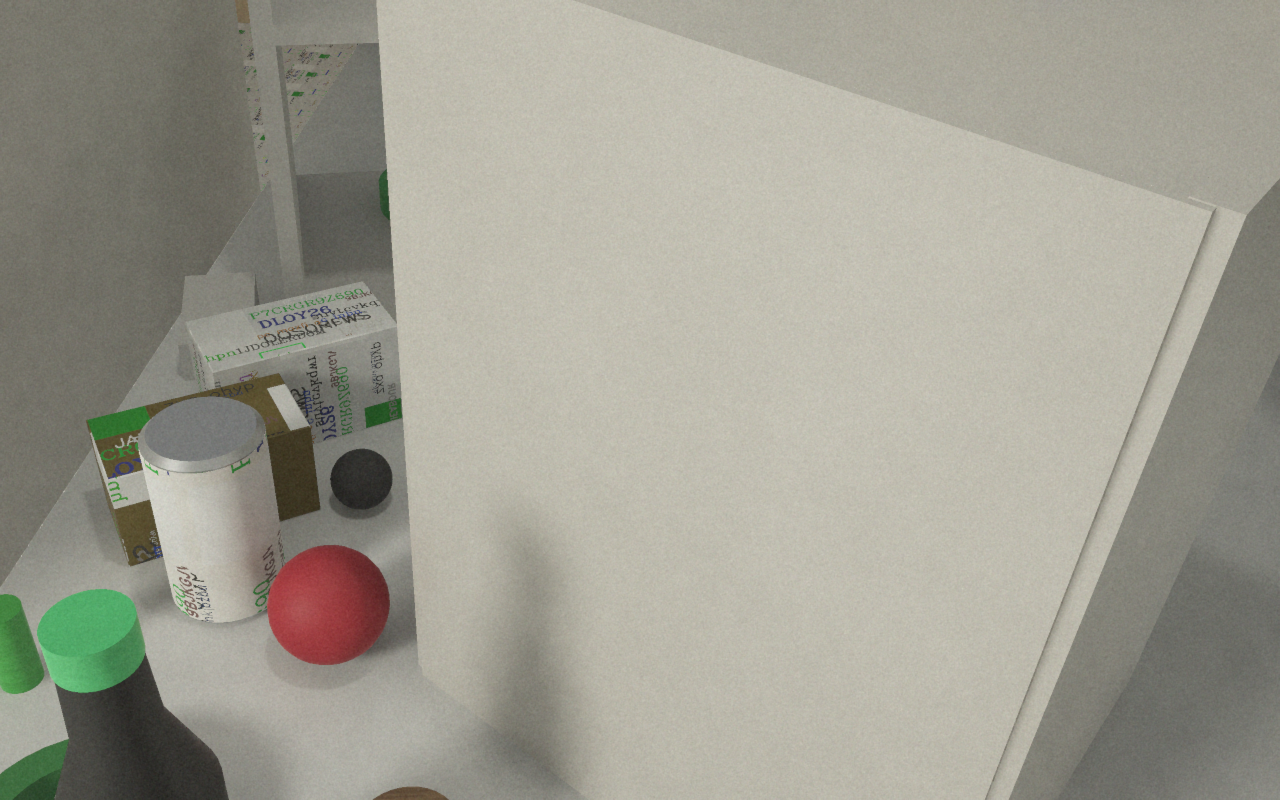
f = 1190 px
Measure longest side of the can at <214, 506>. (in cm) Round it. 13 cm
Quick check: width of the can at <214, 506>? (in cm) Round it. 6 cm
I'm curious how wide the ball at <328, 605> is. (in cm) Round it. 6 cm
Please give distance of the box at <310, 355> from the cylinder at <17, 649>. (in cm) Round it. 26 cm
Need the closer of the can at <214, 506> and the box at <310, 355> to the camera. the can
